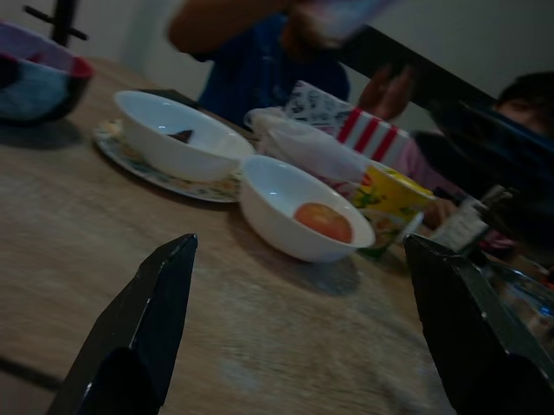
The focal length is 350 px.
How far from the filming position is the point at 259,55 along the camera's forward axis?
83.9 cm

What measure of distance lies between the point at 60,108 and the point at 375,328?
0.35 metres

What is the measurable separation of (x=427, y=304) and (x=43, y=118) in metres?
0.36

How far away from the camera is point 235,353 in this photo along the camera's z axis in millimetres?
214

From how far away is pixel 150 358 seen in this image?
69 mm

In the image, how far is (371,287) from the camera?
397 mm

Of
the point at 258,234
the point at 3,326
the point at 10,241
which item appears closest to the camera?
the point at 3,326

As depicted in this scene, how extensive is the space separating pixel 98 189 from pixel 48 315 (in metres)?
0.14

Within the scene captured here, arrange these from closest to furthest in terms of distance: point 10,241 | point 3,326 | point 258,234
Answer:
point 3,326 < point 10,241 < point 258,234

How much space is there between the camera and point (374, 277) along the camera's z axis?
1.400ft

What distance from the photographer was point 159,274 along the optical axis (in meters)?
0.08

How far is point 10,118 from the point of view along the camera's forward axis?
30.3 centimetres

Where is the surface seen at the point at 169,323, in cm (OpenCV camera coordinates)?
(-2.5, 2.7, 8.0)

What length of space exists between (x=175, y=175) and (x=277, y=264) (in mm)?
136

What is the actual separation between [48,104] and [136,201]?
0.12 meters

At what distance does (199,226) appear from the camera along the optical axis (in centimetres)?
32.0

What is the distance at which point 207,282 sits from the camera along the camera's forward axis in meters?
0.26

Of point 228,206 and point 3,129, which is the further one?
point 228,206

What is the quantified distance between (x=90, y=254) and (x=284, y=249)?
0.16m

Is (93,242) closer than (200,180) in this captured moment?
Yes

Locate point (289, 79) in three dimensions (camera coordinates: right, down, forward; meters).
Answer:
(0.023, -0.315, 0.869)

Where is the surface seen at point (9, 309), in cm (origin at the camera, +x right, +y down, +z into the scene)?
(-13.0, 4.9, 16.8)

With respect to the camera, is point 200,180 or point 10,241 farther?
point 200,180
